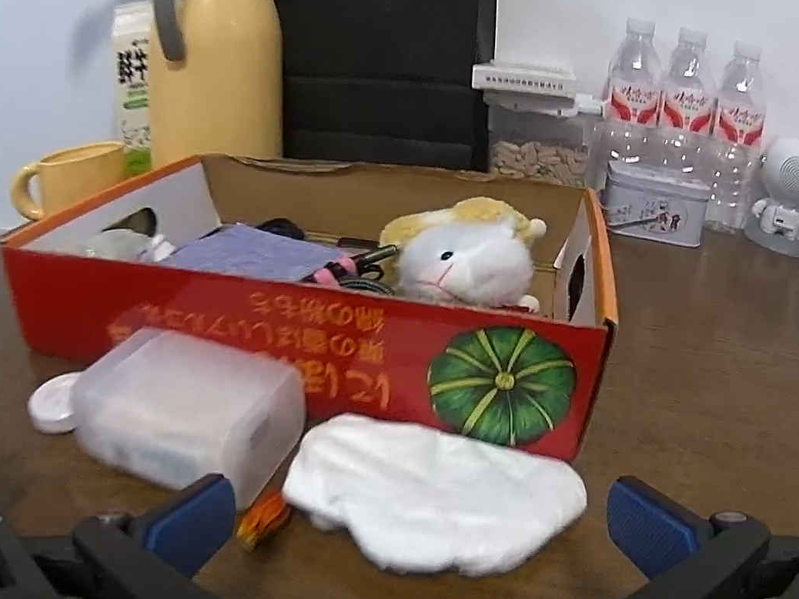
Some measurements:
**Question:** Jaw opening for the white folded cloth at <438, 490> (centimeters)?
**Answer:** 9.9

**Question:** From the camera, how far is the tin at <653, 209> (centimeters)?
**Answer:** 51.8

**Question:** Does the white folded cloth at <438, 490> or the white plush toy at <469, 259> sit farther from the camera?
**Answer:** white plush toy

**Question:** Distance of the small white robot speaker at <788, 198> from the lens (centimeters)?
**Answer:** 53.9

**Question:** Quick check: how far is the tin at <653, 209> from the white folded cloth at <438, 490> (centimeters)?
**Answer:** 42.4

